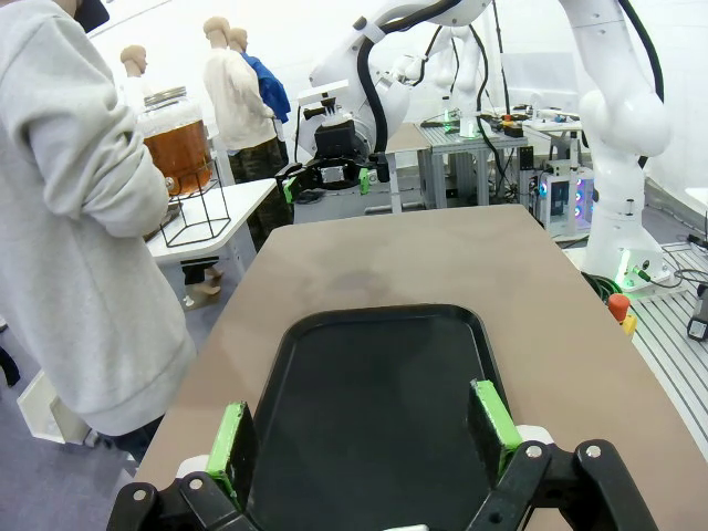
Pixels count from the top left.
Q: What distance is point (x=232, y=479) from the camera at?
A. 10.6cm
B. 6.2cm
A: A
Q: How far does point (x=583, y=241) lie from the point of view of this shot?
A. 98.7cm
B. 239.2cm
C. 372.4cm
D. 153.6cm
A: B
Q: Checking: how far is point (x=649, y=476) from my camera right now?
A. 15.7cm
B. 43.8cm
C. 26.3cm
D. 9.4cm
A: C
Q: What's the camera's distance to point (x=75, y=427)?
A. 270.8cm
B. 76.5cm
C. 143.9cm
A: C
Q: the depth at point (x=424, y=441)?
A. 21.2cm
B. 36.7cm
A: B
